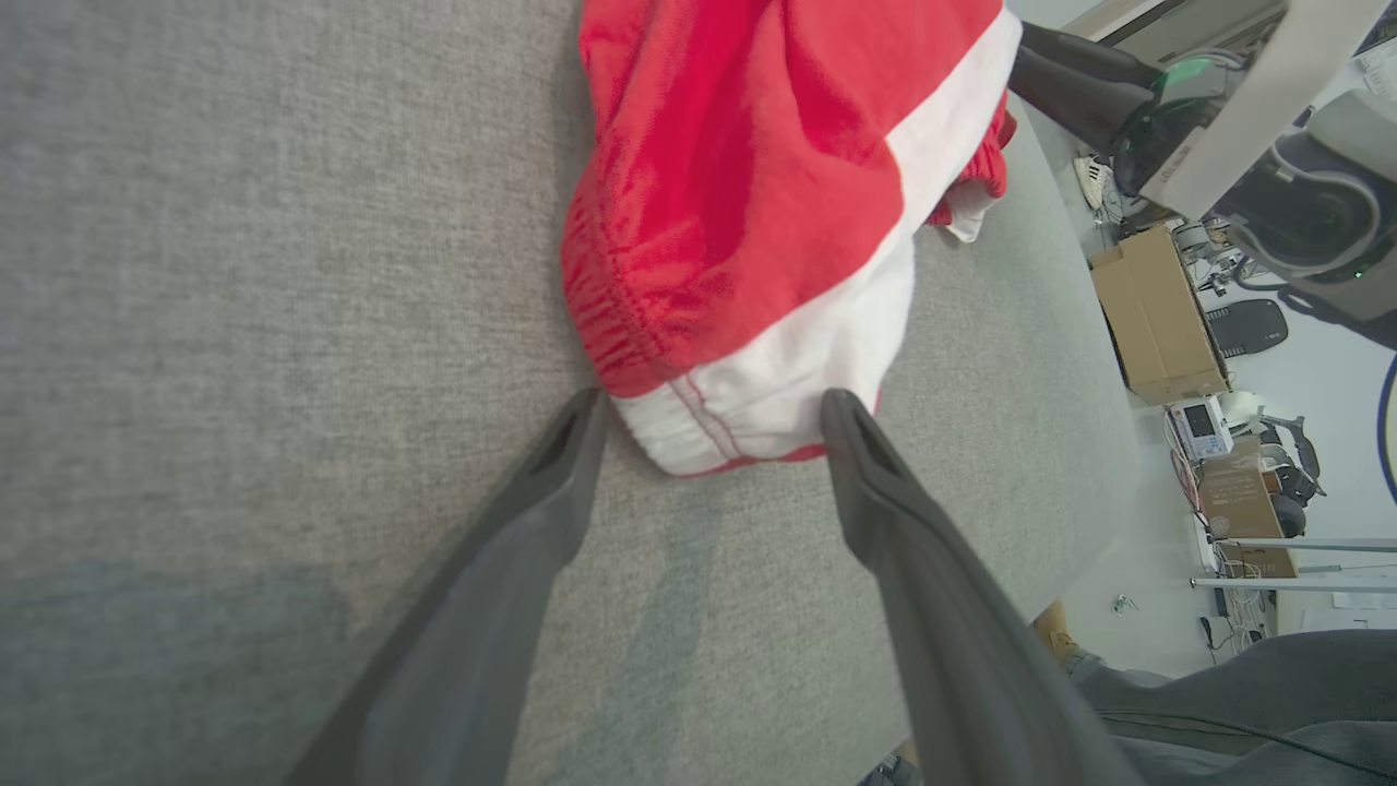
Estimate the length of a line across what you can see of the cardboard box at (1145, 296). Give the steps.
Real size ≈ 65.3 cm
Edge pixels: (1124, 241), (1185, 397)
Size in pixels = sqrt((1185 - 1124)^2 + (397 - 241)^2) = 168 px
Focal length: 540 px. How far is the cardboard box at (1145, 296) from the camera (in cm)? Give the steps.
Distance = focal length * real size / size in pixels = 540 * 65.3 / 168 = 209.9 cm
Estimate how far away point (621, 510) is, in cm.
11.0
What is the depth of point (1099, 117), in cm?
22.1
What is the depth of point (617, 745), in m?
0.10
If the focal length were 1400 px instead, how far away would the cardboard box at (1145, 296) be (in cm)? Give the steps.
Distance = focal length * real size / size in pixels = 1400 * 65.3 / 168 = 544.2 cm
